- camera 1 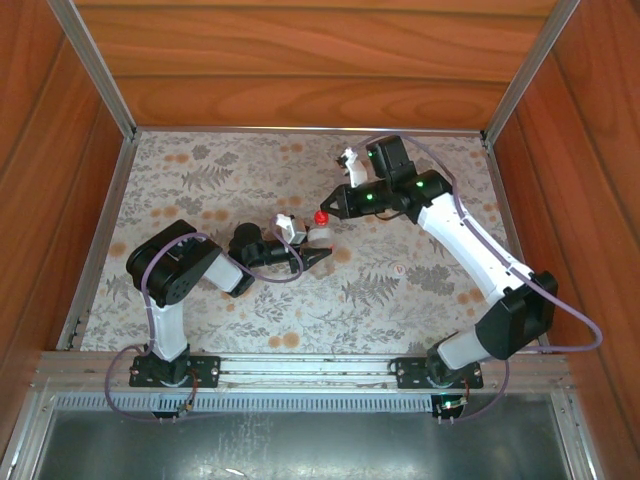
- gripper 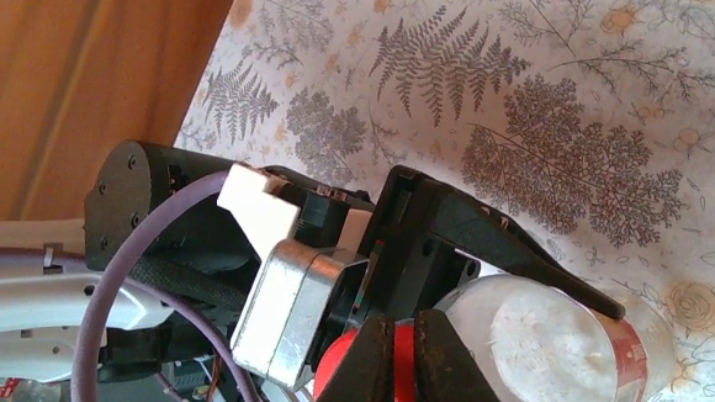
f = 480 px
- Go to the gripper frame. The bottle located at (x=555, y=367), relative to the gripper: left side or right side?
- The bottle located at (x=555, y=367)? right.
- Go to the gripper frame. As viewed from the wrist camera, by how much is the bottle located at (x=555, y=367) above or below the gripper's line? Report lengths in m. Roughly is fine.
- Roughly 0.07m down.
